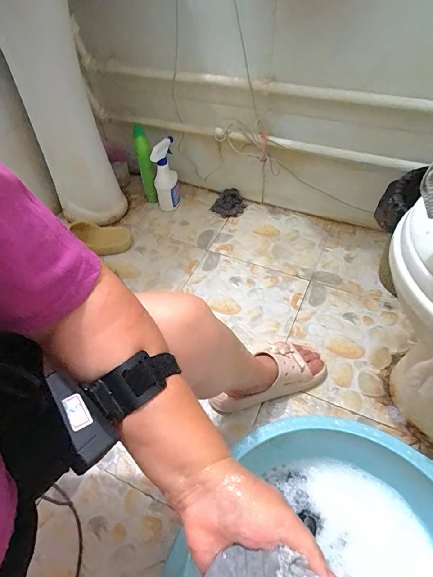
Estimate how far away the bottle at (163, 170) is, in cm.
106.5
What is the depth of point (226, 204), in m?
1.124
